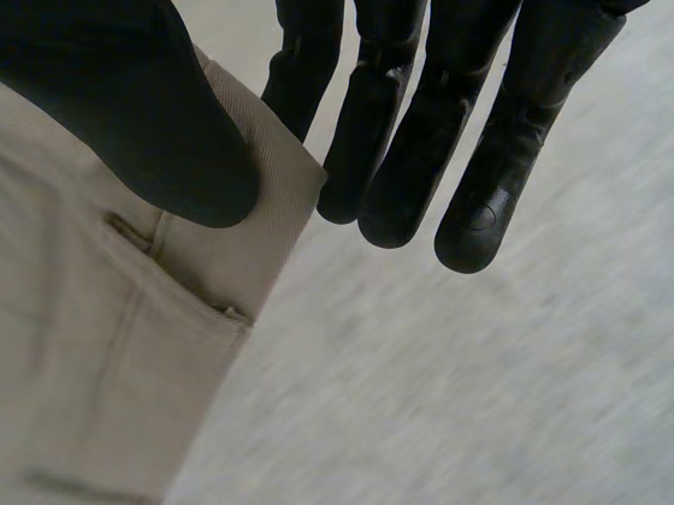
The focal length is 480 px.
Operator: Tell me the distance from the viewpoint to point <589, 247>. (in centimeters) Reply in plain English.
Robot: Along the camera's viewing axis, point <589, 247> is 63.1 cm out.
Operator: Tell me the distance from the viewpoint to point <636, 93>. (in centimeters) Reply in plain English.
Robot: Along the camera's viewing axis, point <636, 93> is 66.4 cm out.
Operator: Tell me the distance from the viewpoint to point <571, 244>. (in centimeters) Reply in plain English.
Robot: Along the camera's viewing axis, point <571, 244> is 63.3 cm out.
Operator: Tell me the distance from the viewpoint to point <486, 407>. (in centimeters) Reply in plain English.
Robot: Along the camera's viewing axis, point <486, 407> is 60.3 cm out.
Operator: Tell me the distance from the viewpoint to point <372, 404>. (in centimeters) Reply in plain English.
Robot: Along the camera's viewing axis, point <372, 404> is 61.0 cm out.
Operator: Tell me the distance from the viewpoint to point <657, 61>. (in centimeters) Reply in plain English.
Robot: Along the camera's viewing axis, point <657, 61> is 66.9 cm out.
